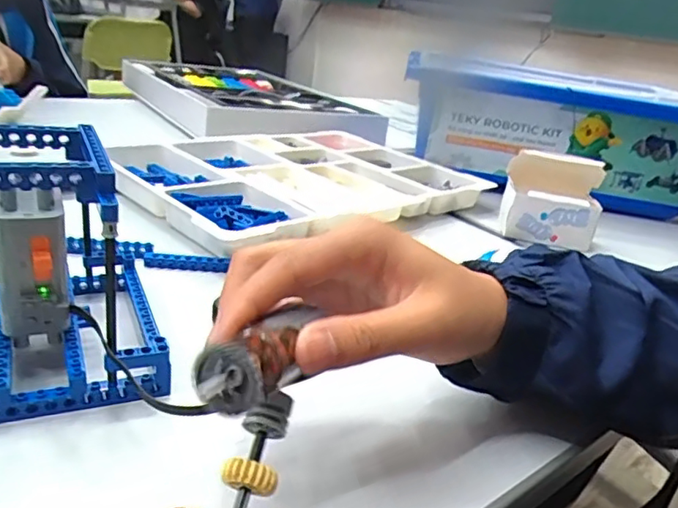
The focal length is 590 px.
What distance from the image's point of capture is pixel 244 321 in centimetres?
21.6

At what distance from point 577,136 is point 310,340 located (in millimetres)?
598

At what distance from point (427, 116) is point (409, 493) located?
0.551 m

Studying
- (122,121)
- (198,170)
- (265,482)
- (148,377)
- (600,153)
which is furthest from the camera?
(122,121)

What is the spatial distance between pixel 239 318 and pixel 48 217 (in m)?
0.128

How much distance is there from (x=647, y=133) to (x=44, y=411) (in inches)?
27.51

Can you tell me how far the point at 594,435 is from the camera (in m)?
0.321

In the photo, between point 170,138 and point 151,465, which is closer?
point 151,465

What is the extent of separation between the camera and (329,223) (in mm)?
499

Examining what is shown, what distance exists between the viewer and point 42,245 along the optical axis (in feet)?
0.922

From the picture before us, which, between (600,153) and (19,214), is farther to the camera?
(600,153)

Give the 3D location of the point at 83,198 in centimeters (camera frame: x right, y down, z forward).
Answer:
(-11.8, -2.6, 27.2)

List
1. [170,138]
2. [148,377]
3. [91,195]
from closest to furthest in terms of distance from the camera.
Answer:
[91,195] → [148,377] → [170,138]

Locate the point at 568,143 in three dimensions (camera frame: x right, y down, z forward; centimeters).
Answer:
(27.9, -13.4, 71.5)

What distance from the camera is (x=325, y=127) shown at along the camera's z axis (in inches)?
32.43

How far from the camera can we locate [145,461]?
0.928 ft

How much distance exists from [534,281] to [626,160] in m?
0.504

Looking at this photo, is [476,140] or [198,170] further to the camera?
[476,140]

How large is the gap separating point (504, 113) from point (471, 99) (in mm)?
44

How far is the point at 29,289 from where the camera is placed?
0.287m

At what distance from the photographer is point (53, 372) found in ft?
1.018

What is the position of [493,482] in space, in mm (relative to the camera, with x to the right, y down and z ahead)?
(74, 110, 282)

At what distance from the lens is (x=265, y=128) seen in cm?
75.9
